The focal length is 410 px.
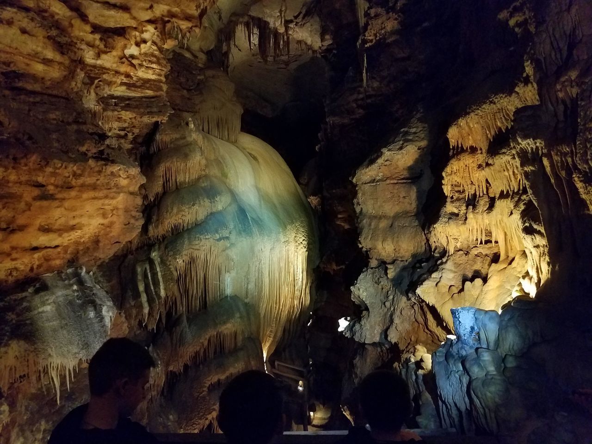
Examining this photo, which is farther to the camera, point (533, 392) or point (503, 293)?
point (503, 293)

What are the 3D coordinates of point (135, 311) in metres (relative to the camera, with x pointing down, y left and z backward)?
(1.00, 1.81, -4.66)

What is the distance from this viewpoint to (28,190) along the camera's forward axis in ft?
11.6

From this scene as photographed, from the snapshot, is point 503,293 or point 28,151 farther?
point 503,293

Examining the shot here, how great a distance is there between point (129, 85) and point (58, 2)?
122 centimetres

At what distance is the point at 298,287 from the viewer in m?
6.54

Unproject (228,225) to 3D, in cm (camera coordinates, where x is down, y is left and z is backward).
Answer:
(5, 89, -541)

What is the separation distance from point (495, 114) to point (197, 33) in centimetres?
390

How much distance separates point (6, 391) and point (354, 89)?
214 inches

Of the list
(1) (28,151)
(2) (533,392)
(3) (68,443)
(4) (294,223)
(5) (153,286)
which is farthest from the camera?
(4) (294,223)

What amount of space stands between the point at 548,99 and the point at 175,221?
156 inches

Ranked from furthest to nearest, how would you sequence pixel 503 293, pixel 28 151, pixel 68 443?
pixel 503 293
pixel 28 151
pixel 68 443

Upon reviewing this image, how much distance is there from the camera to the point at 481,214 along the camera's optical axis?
416cm

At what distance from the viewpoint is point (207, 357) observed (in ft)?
16.6

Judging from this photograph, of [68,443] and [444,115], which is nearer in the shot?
[68,443]

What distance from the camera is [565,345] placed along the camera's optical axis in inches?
111

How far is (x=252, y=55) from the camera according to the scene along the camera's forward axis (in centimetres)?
725

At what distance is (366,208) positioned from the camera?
17.6ft

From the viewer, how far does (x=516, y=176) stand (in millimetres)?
3766

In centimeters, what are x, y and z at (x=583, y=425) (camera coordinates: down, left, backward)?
(124, -174, -251)

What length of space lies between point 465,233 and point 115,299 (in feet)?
12.7

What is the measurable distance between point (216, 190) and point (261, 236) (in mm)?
962

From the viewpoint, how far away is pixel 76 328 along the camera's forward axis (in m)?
3.84
